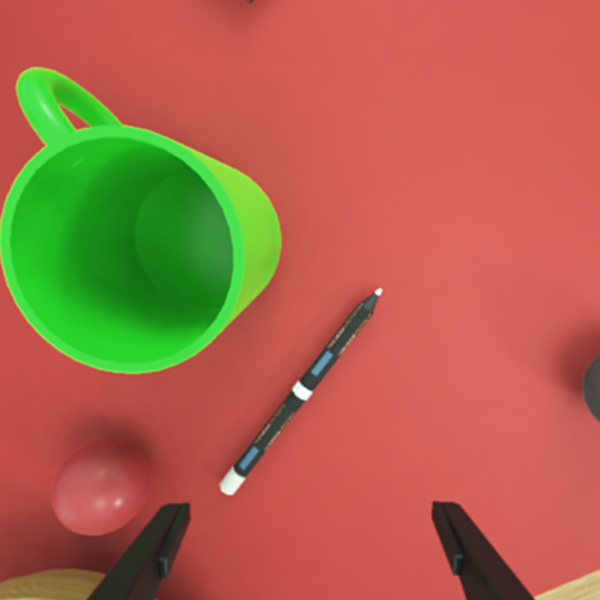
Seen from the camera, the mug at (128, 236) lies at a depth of 21.5 centimeters.
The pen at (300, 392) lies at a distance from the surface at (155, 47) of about 17.3 centimeters.
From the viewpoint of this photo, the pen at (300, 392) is 22.4 centimeters away.
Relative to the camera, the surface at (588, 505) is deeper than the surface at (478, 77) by 3.2 centimeters.
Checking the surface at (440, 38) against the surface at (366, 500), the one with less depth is the surface at (440, 38).
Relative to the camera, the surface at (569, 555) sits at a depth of 23.8 centimeters.
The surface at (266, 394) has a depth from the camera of 23.5 centimeters.
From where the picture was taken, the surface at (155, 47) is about 21.0 centimeters away.
